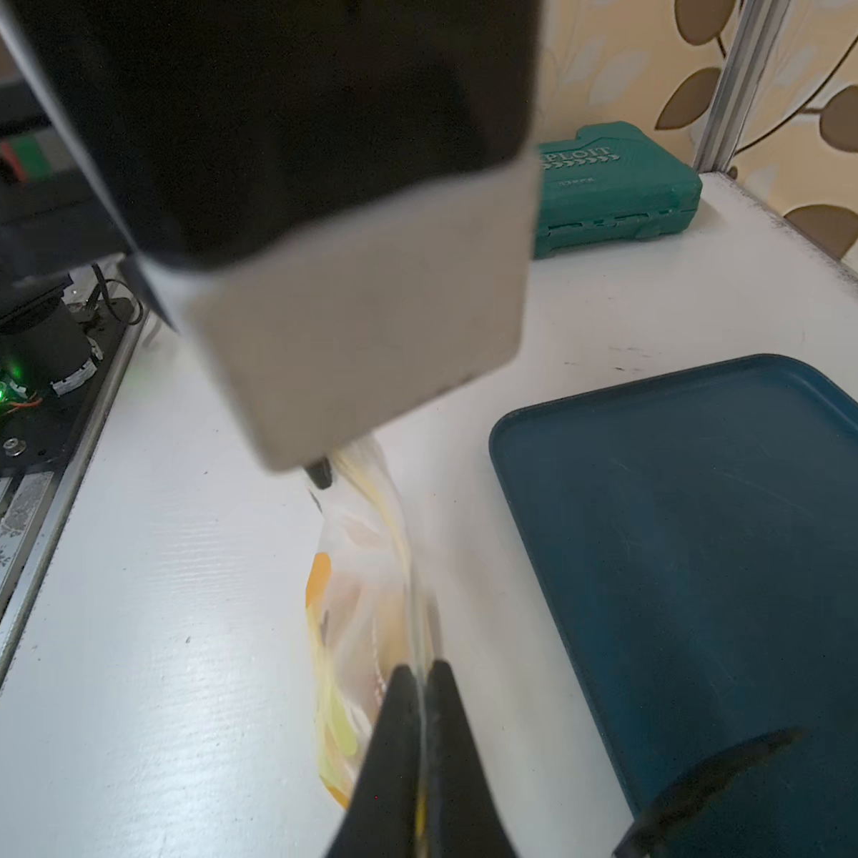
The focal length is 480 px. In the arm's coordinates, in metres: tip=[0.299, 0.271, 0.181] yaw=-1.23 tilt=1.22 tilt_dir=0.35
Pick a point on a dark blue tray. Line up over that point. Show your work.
Dark blue tray: at (771, 573)
Spot straight below the gripper: (426, 813)
Offset right in the image ≈ 0.199 m
Offset up in the image ≈ 0.102 m
Image right, in the arm's axes = (cos(yaw), sin(yaw)) = (cos(-1.23), sin(-1.23)) = (0.334, -0.942)
Image up, in the arm's axes = (-sin(yaw), cos(yaw)) = (0.942, 0.334)
Move = offset right · image right + offset up · image up = 0.199 · (0.334, -0.942) + 0.102 · (0.942, 0.334) = (0.163, -0.153) m
Goal = tip + move = (0.299, 0.271) + (0.163, -0.153) = (0.462, 0.118) m
Distance to move = √(0.163² + (-0.153)²) = 0.224 m
Already lined up (within 0.02 m)? 0.224 ≥ 0.02, so no
